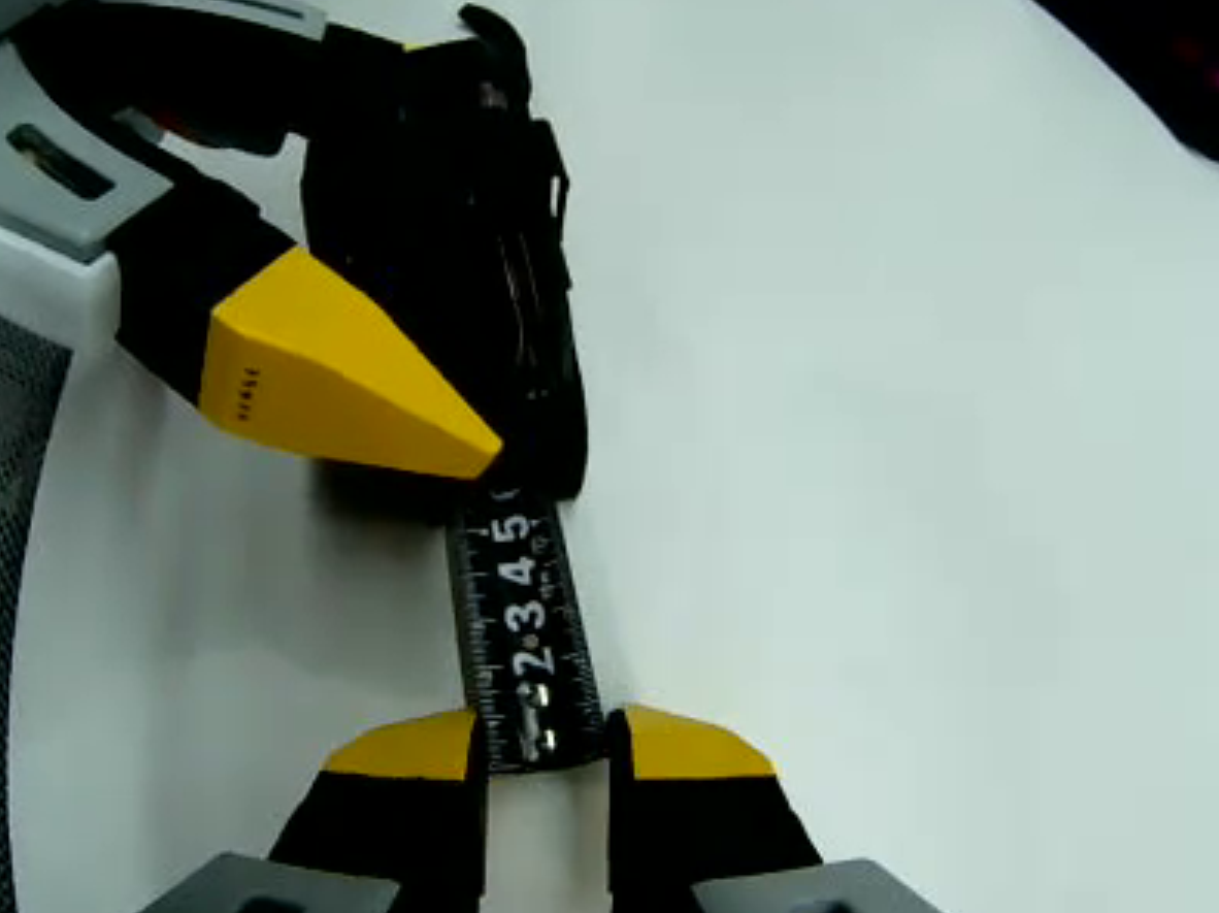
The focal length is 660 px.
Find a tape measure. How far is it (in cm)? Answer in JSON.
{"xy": [524, 651], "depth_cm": 11.1}
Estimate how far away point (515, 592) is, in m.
0.12
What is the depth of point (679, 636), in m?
0.13
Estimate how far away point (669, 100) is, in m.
0.24
